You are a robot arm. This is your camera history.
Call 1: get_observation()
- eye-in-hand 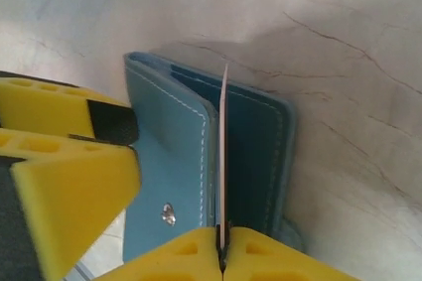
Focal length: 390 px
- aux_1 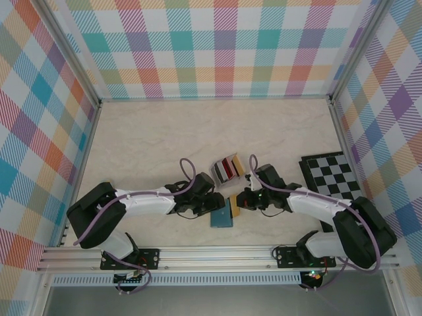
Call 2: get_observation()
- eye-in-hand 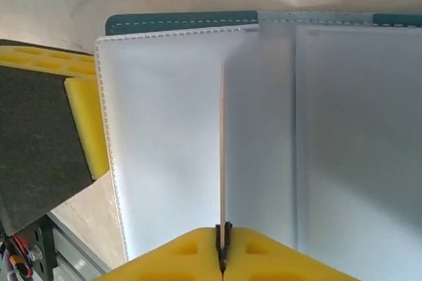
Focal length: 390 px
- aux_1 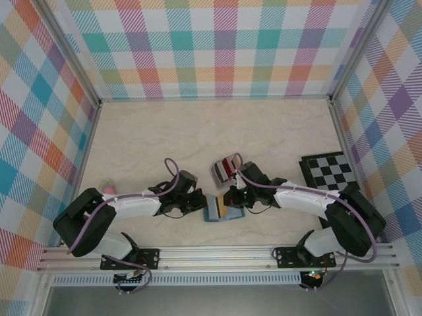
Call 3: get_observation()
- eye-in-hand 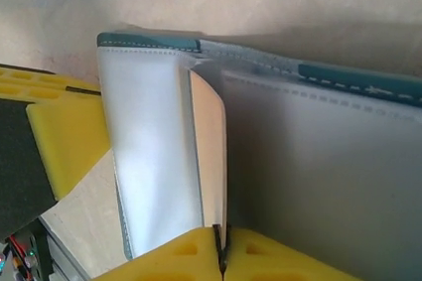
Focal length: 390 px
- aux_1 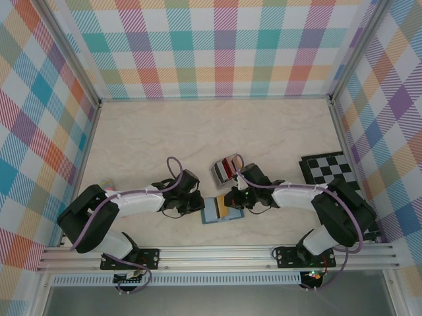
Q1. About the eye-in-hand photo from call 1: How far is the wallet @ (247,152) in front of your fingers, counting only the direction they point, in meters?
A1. 0.04 meters

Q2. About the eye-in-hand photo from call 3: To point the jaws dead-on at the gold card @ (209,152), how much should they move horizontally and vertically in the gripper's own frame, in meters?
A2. left 0.00 meters and up 0.01 meters

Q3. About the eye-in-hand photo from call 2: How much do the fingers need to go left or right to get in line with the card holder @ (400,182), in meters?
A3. right 0.05 meters

